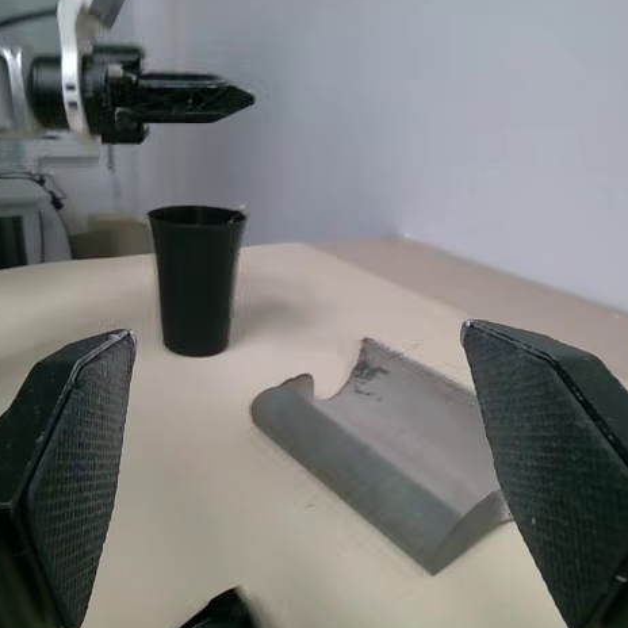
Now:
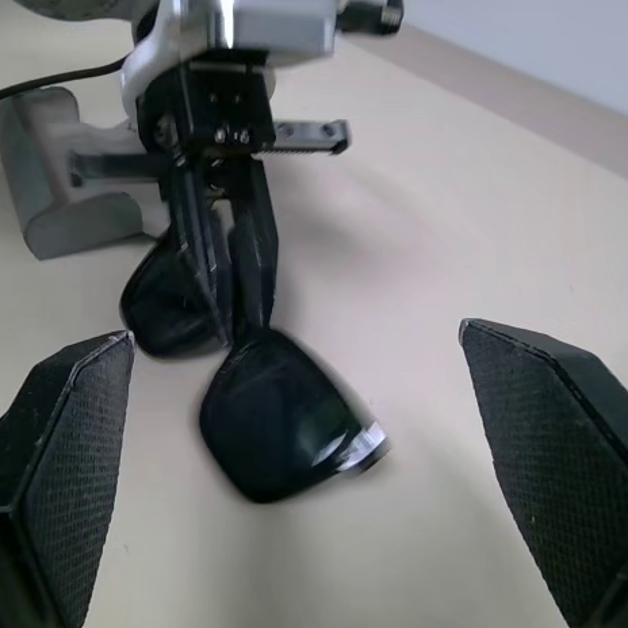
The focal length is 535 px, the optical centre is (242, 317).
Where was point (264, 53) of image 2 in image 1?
moved
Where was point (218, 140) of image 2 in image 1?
moved
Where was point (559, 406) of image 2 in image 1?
on the gripper
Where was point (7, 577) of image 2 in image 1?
on the gripper
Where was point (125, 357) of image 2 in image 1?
on the gripper
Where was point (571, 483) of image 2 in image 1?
on the gripper
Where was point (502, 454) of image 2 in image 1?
on the gripper
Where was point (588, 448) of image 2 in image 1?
on the gripper
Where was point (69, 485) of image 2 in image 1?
on the gripper
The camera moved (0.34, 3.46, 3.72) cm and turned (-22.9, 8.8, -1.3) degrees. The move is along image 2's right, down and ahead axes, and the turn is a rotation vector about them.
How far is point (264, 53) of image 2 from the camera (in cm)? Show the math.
Same point in image 1: it moved, so can't triangulate
Depth by eye ≈ 18.4 cm
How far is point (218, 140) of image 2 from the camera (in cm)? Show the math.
Same point in image 1: it moved, so can't triangulate
Depth by eye ≈ 19.9 cm
